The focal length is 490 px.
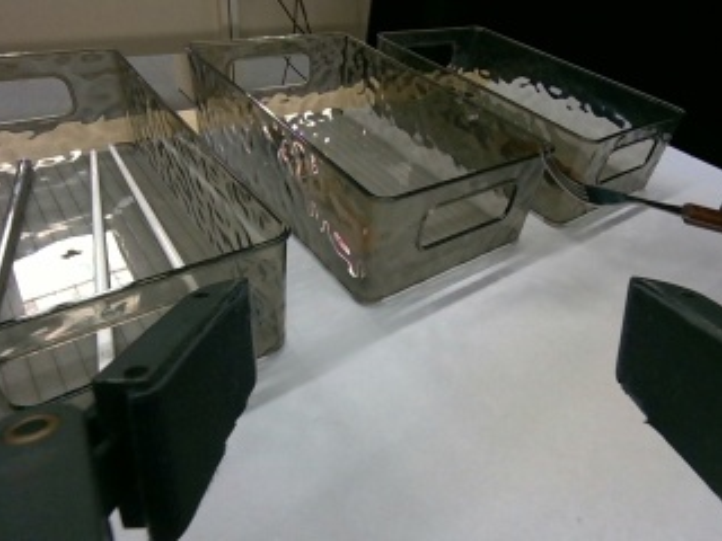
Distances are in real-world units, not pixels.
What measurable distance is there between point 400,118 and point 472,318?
22.7 centimetres

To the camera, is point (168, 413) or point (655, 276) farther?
point (655, 276)

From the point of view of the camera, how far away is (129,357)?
7.3 centimetres

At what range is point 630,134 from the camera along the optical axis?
0.36 m

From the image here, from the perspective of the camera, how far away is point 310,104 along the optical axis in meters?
0.49

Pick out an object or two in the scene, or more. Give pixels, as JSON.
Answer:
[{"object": "fork", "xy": [646, 204]}]

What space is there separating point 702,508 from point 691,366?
19.7 centimetres

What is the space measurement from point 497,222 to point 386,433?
168mm

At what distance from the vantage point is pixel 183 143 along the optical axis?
29.9 centimetres

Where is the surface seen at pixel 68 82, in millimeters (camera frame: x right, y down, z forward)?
(-208, -135, 366)

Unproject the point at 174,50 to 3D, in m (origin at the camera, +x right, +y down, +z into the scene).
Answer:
(-0.562, -0.670, 1.529)

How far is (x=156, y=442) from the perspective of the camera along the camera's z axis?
0.223 feet

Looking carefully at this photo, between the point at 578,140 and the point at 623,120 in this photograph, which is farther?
the point at 623,120

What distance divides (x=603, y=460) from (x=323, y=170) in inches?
8.25

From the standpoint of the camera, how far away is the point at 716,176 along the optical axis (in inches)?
19.22

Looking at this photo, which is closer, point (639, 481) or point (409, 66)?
point (639, 481)

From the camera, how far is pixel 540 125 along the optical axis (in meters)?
0.36

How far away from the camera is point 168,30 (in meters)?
1.49
